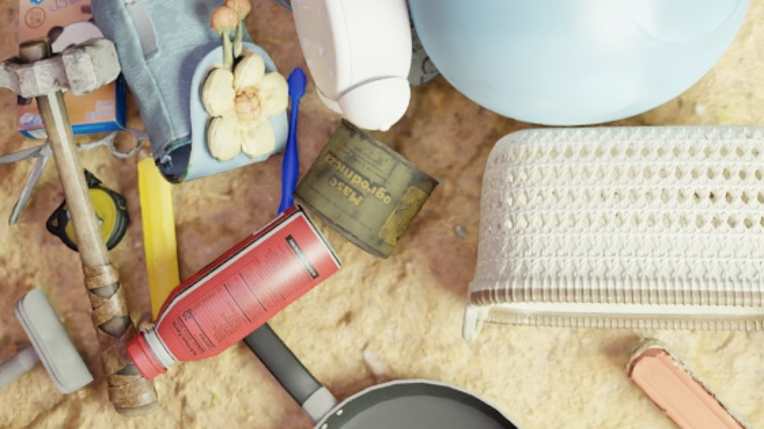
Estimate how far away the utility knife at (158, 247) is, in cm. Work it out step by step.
Opposite edges: (147, 157), (158, 314)
True size across the view: about 13.0 cm
Size in the image = sqrt((158 - 147)^2 + (314 - 157)^2) = 157 px
Focal length: about 1250 px
Distance from the camera = focal length * true size / size in the image = 1250 * 13.0 / 157 = 103.5 cm
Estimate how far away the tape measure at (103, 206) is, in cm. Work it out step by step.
Opposite edges: (116, 191), (69, 249)
True size across the view: about 6.2 cm
Size in the image = sqrt((116 - 69)^2 + (249 - 191)^2) = 75 px
Distance from the camera = focal length * true size / size in the image = 1250 * 6.2 / 75 = 103.3 cm
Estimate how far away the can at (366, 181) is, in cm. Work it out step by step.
Opposite edges: (316, 156), (412, 221)
True size across the view: about 9.0 cm
Size in the image = sqrt((412 - 316)^2 + (221 - 156)^2) = 116 px
Distance from the camera = focal length * true size / size in the image = 1250 * 9.0 / 116 = 97.0 cm
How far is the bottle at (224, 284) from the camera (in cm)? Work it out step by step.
Opposite edges: (135, 367), (323, 237)
True size across the view: about 17.8 cm
Size in the image = sqrt((323 - 135)^2 + (367 - 237)^2) = 229 px
Distance from the camera = focal length * true size / size in the image = 1250 * 17.8 / 229 = 97.2 cm
